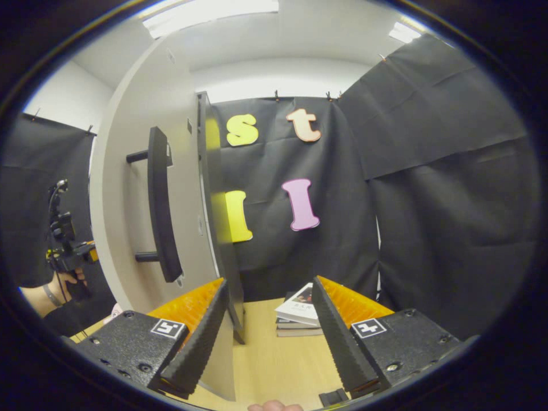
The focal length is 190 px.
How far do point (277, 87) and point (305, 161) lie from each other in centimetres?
20.1

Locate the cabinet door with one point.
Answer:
(141, 188)

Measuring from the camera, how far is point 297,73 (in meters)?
0.30

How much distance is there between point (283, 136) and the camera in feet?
0.96

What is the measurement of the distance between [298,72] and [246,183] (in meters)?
0.32

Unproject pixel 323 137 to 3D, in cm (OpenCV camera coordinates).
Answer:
(8.6, -13.3, 28.6)

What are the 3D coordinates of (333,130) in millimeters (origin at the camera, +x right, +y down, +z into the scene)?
(105, -151, 286)

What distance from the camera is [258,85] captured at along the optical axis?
298 millimetres

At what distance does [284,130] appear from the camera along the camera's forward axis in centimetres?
29.3

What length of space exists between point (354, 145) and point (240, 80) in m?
0.28

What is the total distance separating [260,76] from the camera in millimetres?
299

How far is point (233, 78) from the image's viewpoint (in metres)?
0.29

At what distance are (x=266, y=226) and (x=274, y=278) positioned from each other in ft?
0.31

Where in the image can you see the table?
(267, 365)

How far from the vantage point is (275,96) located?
30.0 centimetres

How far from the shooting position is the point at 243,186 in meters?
0.27
